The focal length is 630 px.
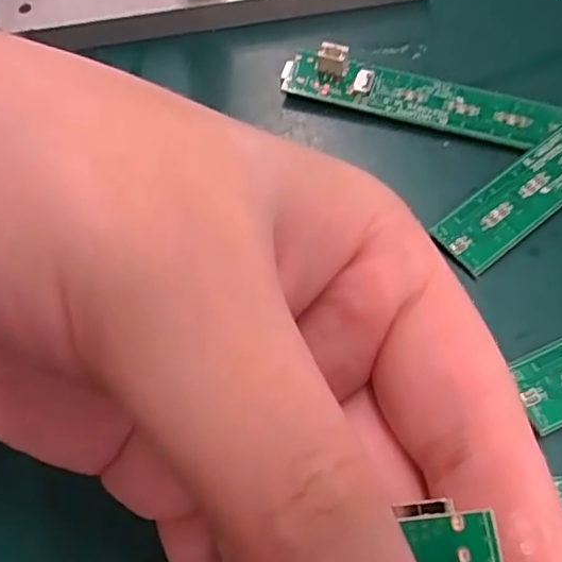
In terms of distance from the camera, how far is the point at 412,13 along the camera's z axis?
0.21 m

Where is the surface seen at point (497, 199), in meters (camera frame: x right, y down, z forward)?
(0.057, -0.022, 0.165)

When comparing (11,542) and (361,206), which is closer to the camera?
(361,206)

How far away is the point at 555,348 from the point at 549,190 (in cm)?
4.5

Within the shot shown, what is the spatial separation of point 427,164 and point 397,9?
65 mm

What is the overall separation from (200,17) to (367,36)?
0.06 meters

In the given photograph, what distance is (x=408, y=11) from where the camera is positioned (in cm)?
20.8

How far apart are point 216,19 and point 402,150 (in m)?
0.08

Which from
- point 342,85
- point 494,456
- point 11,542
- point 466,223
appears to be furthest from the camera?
point 342,85

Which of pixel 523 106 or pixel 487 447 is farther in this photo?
pixel 523 106

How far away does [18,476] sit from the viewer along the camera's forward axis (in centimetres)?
14.4

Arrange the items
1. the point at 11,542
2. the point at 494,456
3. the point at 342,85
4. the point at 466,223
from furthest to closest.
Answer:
the point at 342,85, the point at 466,223, the point at 11,542, the point at 494,456

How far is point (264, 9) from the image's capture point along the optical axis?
20.1 centimetres

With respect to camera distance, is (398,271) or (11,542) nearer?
(398,271)

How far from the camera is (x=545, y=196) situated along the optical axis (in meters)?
0.17

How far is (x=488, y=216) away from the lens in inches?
6.42

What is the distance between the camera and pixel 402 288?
9.0cm

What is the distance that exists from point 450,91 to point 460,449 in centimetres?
12.7

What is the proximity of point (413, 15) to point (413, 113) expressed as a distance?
1.96 inches

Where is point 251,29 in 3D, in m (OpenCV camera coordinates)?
(-0.010, -0.083, 0.208)

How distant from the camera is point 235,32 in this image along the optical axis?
0.21 meters

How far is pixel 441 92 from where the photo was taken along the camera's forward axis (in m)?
0.18

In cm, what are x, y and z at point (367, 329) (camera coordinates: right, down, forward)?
(1.3, 0.7, 9.1)
